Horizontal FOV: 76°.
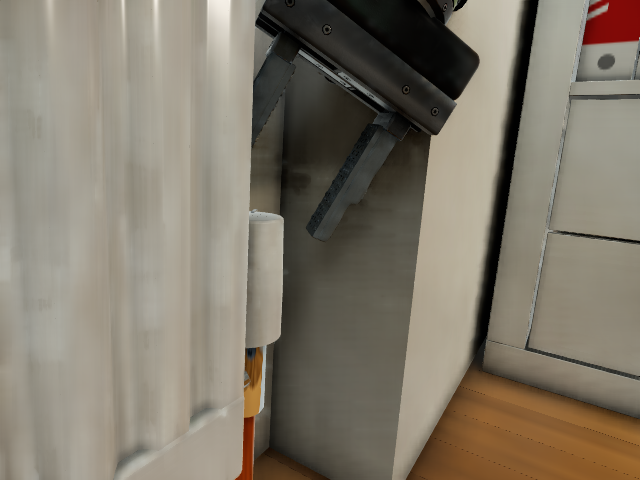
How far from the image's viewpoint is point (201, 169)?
16.1cm

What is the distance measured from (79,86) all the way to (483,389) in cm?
57.7

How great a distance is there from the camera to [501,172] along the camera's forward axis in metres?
0.58

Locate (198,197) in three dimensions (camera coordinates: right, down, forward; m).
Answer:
(-0.048, -0.017, 0.162)

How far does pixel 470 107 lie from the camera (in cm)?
37.2

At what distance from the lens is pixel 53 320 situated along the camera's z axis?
0.385 feet

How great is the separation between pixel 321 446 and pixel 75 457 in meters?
0.29

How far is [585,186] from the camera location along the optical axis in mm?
505

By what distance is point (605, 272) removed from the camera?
506 millimetres

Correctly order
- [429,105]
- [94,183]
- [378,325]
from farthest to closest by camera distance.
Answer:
[378,325], [429,105], [94,183]

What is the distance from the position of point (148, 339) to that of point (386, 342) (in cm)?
21.9

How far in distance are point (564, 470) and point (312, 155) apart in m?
0.40

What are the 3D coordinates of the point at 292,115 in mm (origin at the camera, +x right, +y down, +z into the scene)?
(-23, -106, 347)

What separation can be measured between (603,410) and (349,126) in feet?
1.63

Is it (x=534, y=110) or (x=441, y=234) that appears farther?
(x=534, y=110)

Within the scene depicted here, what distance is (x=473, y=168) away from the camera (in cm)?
42.2

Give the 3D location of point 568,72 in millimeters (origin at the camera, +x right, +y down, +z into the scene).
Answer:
(302, -203, 496)

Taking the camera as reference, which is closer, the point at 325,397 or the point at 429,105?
the point at 429,105

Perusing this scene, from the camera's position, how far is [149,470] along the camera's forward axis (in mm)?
155

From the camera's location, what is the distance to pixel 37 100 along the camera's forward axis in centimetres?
10.6

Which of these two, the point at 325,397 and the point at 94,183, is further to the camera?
the point at 325,397

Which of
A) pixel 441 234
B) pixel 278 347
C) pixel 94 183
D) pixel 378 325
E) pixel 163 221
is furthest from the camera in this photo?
pixel 278 347

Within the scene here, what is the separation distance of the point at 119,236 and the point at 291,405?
30.4cm
